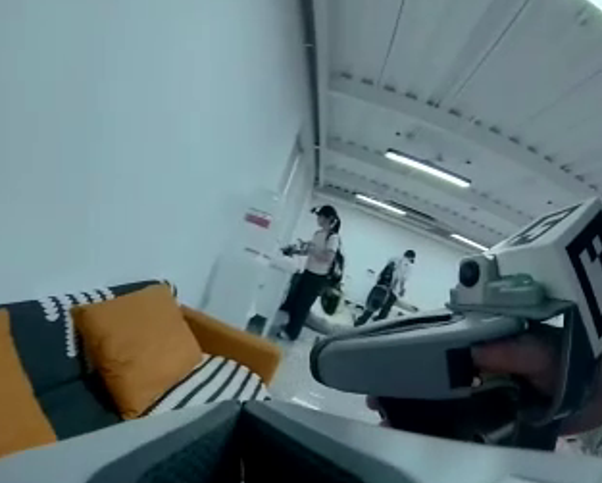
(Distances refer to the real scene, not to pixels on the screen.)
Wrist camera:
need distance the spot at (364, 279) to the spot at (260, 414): About 509.6cm apart.
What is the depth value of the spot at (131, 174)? 83.2cm or so.
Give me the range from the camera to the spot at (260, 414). It's 8.8cm away.
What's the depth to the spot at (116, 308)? It's roughly 76.1cm from the lens.
